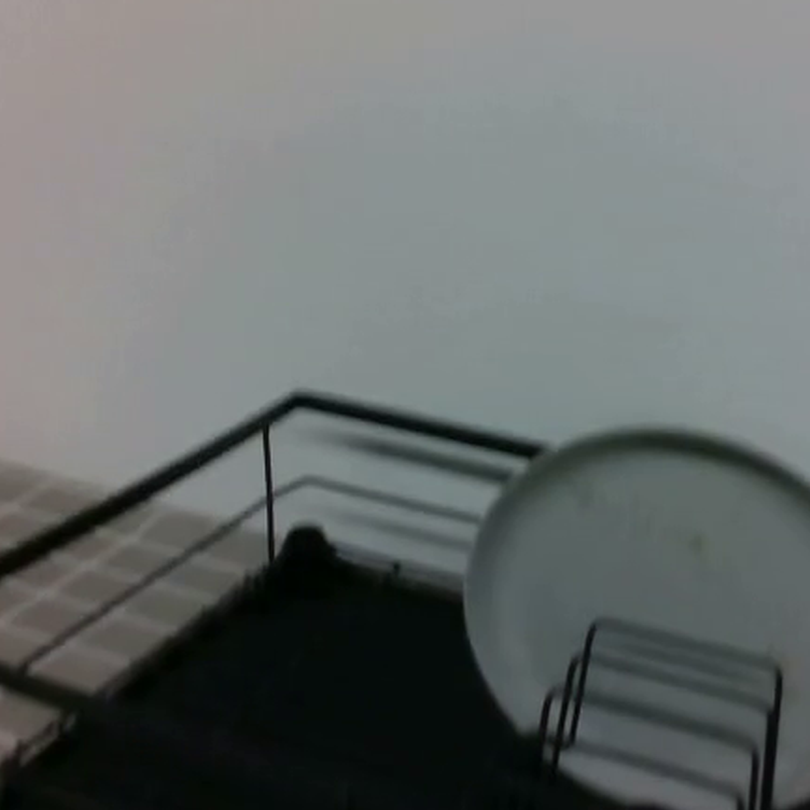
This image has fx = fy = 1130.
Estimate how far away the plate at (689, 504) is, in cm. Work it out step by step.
Real size ≈ 16.8 cm
Opposite edges: (587, 784), (762, 456)
Size in the image = sqrt((762 - 587)^2 + (784 - 456)^2) = 372 px
Distance = focal length * real size / size in the image = 1130 * 16.8 / 372 = 51.0 cm
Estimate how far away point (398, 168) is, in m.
0.605
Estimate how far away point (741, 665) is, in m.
0.510
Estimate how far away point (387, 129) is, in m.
0.597
